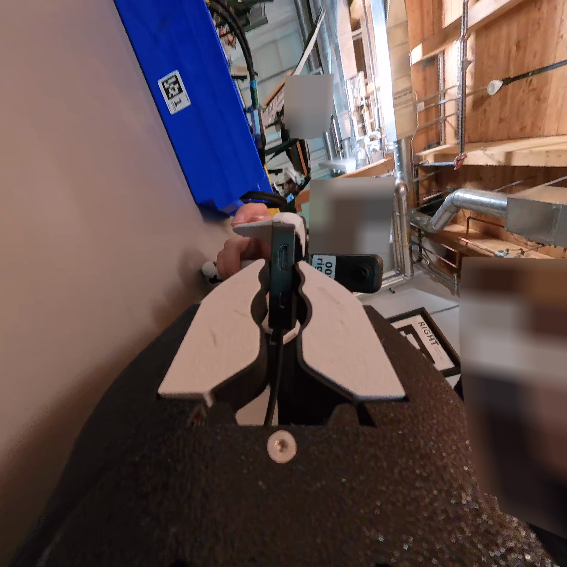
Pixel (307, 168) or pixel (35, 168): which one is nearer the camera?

Pixel (35, 168)

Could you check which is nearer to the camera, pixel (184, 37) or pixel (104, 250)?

Pixel (104, 250)

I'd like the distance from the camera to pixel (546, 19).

201.5 centimetres

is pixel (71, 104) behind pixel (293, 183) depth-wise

Nope

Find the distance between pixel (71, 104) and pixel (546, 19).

368.1 centimetres

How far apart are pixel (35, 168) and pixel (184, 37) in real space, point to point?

28.7 centimetres

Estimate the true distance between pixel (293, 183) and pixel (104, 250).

237.2 centimetres

